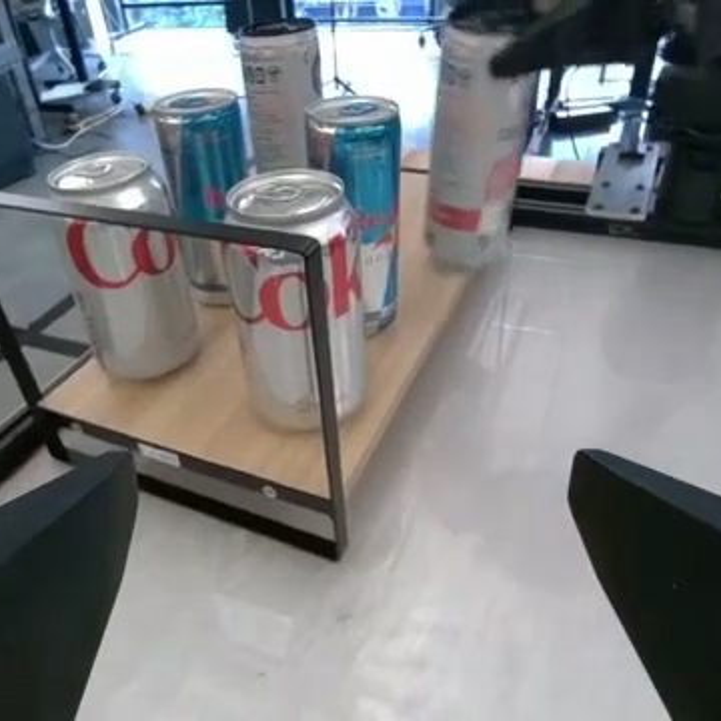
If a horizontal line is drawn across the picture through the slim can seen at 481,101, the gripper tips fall below it.
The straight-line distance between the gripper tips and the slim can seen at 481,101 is 32 cm.
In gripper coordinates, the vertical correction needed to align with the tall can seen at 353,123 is 6 cm up.
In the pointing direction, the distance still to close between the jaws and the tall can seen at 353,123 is 26 cm.
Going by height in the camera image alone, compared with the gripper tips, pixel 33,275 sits higher.
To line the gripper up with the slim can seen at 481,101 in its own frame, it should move 9 cm right and 7 cm up.
